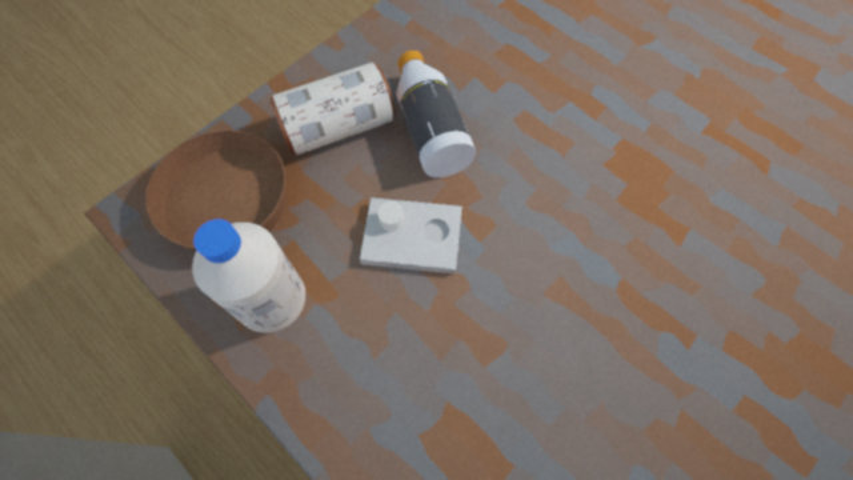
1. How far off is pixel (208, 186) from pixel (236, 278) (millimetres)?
205
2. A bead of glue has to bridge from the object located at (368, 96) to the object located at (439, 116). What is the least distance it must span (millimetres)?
8
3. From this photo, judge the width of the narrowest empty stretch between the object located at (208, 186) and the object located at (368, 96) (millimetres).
13
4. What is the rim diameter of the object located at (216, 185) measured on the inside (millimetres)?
138
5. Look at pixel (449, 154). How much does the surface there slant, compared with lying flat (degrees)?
90
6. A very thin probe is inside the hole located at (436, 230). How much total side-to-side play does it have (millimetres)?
26
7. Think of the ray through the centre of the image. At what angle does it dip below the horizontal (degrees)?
65
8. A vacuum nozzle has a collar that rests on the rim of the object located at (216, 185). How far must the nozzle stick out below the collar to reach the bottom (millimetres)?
26
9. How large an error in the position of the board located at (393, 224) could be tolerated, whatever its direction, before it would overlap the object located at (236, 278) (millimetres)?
60
